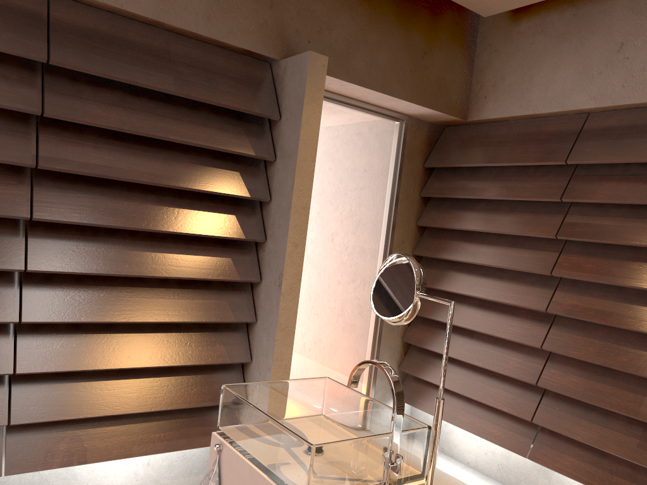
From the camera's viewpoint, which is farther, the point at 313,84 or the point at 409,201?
the point at 409,201

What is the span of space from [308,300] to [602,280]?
152 centimetres

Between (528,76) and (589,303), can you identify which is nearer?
(589,303)

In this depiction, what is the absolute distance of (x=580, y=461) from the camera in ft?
8.77

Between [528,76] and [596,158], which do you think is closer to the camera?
[596,158]

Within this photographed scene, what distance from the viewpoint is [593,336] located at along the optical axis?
269 centimetres

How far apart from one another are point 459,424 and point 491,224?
1.16 metres

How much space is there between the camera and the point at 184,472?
105 inches

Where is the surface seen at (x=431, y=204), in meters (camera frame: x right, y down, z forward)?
(0.70, -0.24, 3.63)

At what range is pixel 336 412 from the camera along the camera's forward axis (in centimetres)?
156

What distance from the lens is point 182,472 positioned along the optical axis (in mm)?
2655

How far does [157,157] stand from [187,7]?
0.65 m

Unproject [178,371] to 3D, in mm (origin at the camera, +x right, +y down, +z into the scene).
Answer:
(-644, 574, 2488)

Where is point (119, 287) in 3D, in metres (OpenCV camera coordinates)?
(-0.84, 0.18, 2.30)

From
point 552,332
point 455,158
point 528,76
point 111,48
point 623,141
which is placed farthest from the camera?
point 455,158

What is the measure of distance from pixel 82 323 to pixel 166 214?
21.3 inches

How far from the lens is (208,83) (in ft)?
7.91

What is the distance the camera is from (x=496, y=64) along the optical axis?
331 centimetres

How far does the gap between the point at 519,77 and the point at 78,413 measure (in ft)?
9.16

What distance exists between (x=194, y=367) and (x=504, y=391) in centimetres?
167

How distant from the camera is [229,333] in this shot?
103 inches

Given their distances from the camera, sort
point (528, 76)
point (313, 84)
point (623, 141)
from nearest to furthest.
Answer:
point (313, 84)
point (623, 141)
point (528, 76)

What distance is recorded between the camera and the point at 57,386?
7.16 feet
